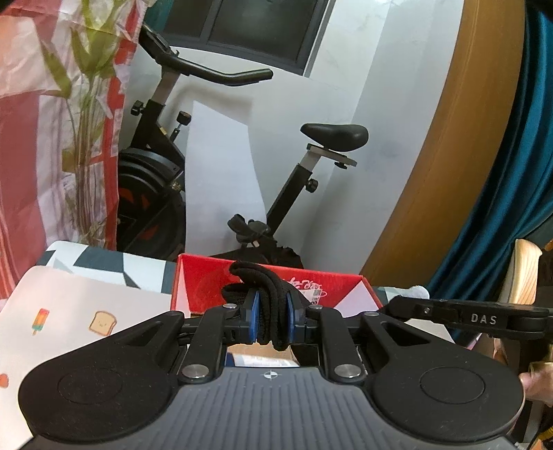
Question: depth of the exercise bike located at x=166, y=166 relative to the geometric cloth located at x=103, y=260, how much more
Answer: 397 mm

Question: The white snack-print mat located at x=69, y=311 is how far from the exercise bike located at x=166, y=166?
Answer: 641 mm

Question: Tell me the distance between the open red cardboard box located at x=207, y=280 and the geometric cloth located at x=103, y=260.
Answer: 258 mm

Question: Check whether the distance from the camera to the white snack-print mat located at x=69, y=311 is below 500 mm. True or false?
Answer: true

